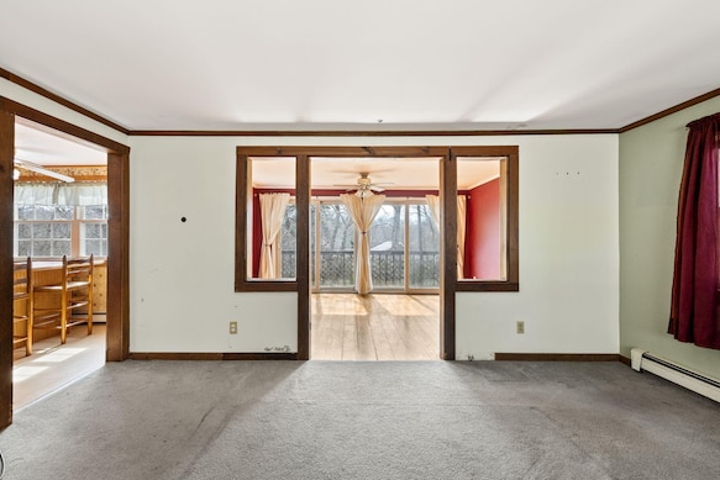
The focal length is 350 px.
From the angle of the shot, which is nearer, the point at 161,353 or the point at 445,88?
the point at 445,88

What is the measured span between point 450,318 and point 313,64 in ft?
8.33

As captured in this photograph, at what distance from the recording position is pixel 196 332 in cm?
337

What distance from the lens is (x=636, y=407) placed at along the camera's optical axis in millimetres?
2468

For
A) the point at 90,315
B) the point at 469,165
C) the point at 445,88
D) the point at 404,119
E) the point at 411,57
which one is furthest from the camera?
the point at 469,165

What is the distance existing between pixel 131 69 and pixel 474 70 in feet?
7.09

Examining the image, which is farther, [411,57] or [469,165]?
[469,165]

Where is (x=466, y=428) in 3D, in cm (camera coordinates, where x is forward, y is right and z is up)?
(217, 66, -118)

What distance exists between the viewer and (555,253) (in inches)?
135

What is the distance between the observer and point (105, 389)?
8.80 feet

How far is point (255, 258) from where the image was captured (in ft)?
23.6

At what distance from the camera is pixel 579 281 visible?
3.41m

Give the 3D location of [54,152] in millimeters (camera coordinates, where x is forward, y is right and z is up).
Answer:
(4366, -3922, 1128)

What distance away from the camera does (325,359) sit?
11.1 feet

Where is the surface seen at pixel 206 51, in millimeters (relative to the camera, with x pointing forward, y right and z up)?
(1939, -868, 1070)

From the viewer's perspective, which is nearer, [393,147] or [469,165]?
[393,147]

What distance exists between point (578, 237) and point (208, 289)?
365 cm

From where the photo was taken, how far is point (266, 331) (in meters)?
3.39

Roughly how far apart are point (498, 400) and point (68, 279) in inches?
197

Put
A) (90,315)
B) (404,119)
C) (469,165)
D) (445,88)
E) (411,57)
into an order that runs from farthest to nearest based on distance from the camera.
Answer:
(469,165)
(90,315)
(404,119)
(445,88)
(411,57)

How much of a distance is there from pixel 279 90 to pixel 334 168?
3.00 meters

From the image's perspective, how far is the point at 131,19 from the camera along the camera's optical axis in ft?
5.39

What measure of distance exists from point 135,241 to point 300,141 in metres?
1.90
